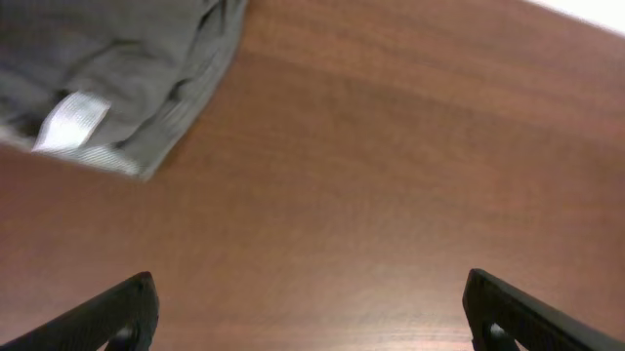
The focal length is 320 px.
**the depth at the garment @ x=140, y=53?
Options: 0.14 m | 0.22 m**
0.22 m

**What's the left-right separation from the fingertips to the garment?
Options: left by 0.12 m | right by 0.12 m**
left by 0.12 m

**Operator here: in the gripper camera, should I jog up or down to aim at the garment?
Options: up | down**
up

